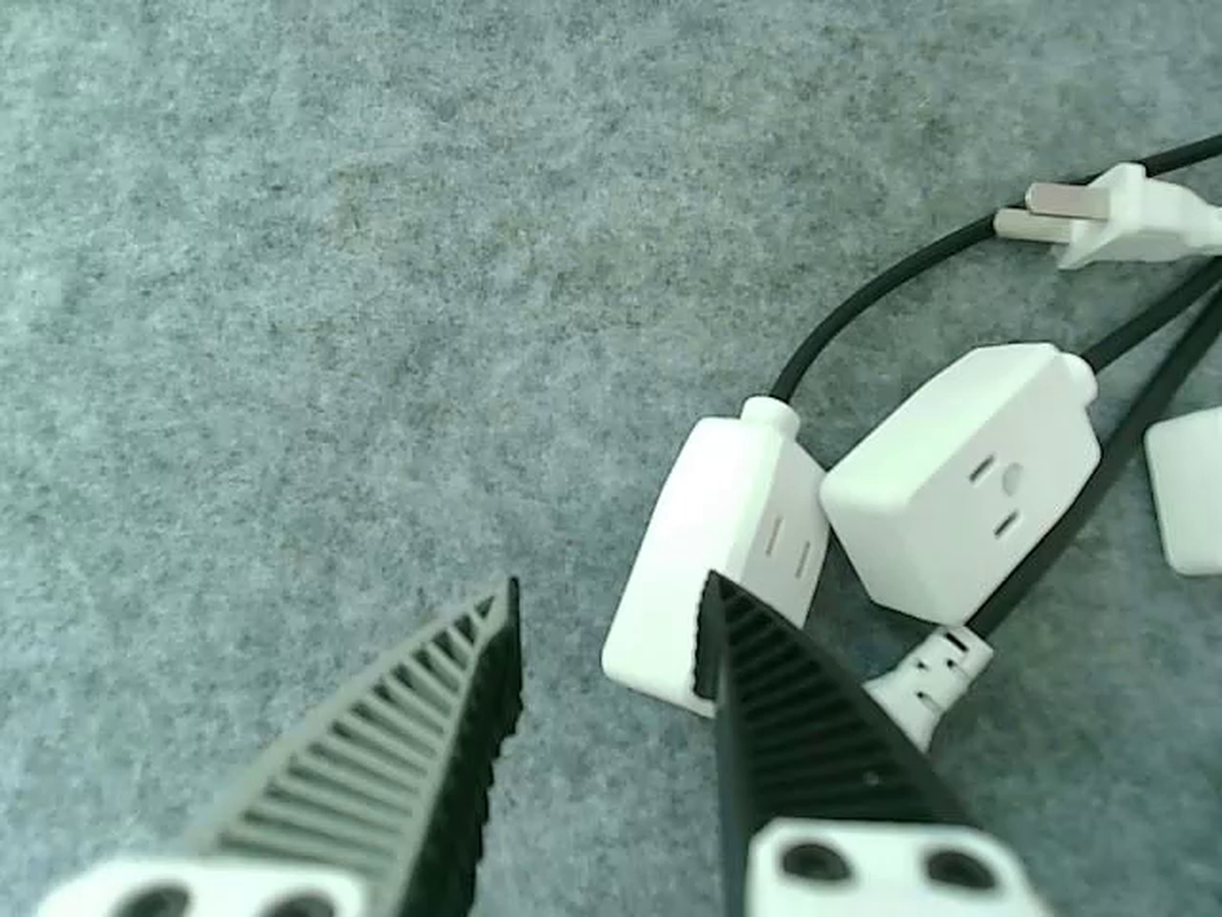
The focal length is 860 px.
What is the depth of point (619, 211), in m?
0.188
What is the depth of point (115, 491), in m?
0.176
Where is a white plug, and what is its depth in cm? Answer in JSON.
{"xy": [944, 497], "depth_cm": 14.4}
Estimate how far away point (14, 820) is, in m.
0.164
